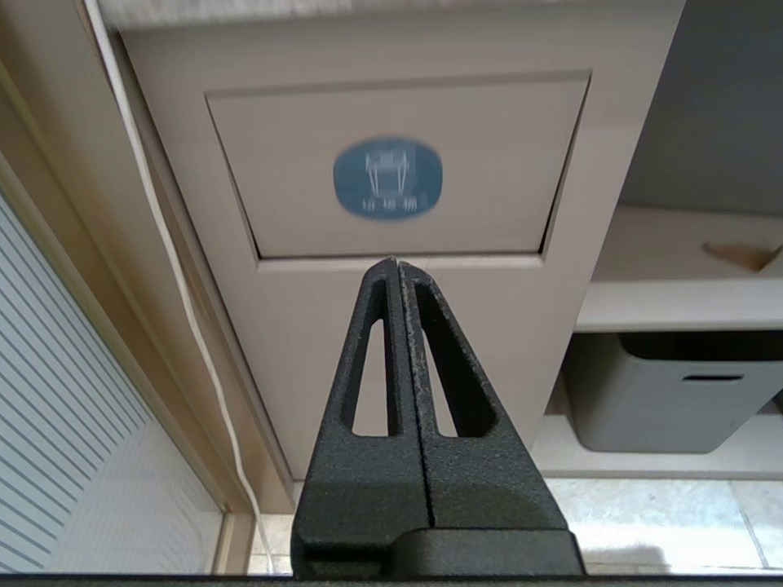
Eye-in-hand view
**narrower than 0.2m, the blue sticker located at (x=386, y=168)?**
yep

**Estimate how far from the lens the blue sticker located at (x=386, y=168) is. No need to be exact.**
about 47cm

